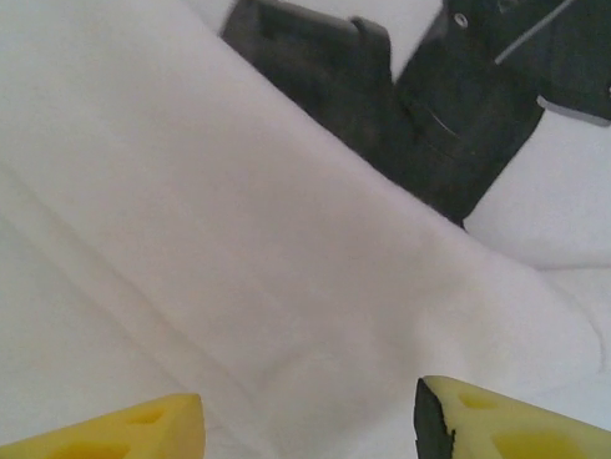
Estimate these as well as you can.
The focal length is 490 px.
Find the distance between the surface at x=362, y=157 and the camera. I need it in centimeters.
11.8 cm

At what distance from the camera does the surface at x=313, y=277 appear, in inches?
4.7 in

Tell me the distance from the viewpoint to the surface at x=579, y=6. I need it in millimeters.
119 mm

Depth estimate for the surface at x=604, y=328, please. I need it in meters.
0.128 m

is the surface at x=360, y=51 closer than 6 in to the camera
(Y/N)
Y

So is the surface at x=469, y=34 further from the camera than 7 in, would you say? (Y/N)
N

